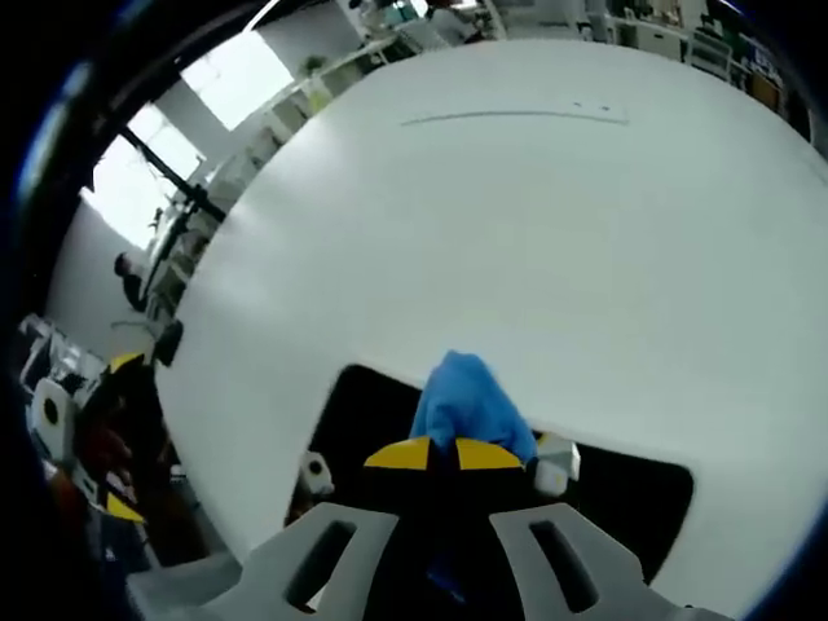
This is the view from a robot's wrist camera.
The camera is 5.9 inches above the tabletop.
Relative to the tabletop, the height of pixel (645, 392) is 0.0 inches.
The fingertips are 0.6 inches off the tabletop.
